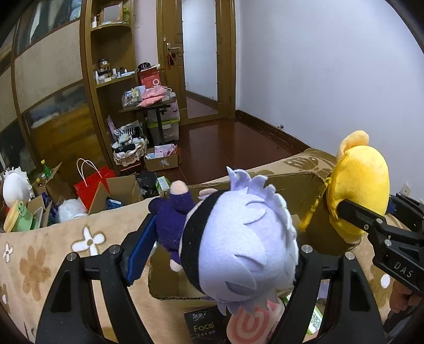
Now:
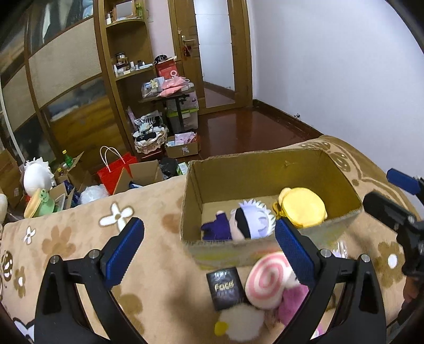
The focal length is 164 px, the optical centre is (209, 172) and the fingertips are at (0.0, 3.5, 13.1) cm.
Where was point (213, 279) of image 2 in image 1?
[192, 319]
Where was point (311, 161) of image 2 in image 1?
[301, 185]
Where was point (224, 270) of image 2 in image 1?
[204, 310]
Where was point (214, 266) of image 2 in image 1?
[192, 307]
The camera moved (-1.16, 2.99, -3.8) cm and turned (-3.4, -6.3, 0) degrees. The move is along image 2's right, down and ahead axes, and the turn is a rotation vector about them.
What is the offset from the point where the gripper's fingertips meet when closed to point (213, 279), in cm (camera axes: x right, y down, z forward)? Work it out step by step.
Same point in image 1: (192, 319)
Lens distortion: too large to triangulate
Estimated depth ≈ 19.6 cm
Right of the camera ≈ 0.6 cm
Down from the camera ≈ 15.1 cm
Offset = (right, down, depth) - fingertips = (0.6, 15.1, 19.6) - (0.0, 3.5, 13.1) = (0.6, 11.6, 6.5) cm
Between the fingers? no
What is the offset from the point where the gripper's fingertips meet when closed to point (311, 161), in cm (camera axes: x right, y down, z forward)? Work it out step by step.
Same point in image 1: (301, 185)
Lens distortion: too large to triangulate
Estimated depth ≈ 26.3 cm
Right of the camera ≈ 18.9 cm
Down from the camera ≈ -2.2 cm
Offset = (right, down, depth) - fingertips = (18.9, -2.2, 26.3) - (0.0, 3.5, 13.1) = (18.9, -5.7, 13.2) cm
Between the fingers? no
